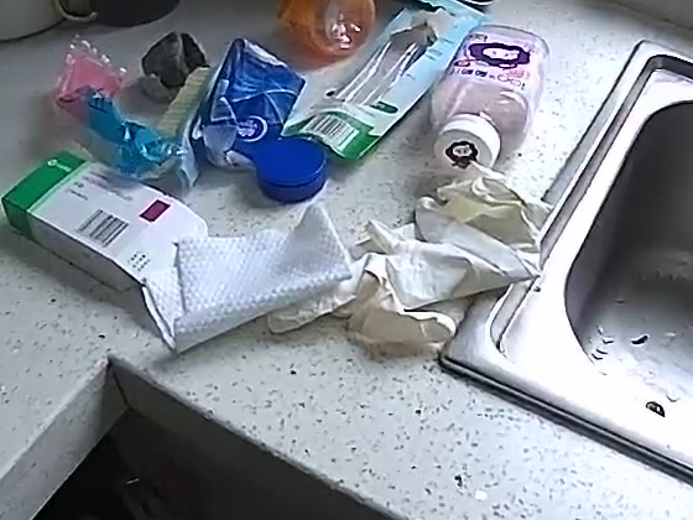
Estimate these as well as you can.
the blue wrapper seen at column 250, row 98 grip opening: 5.2 cm
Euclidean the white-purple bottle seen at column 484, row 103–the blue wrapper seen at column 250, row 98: 14.7 cm
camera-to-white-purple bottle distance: 44.6 cm
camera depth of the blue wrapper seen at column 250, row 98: 45.9 cm
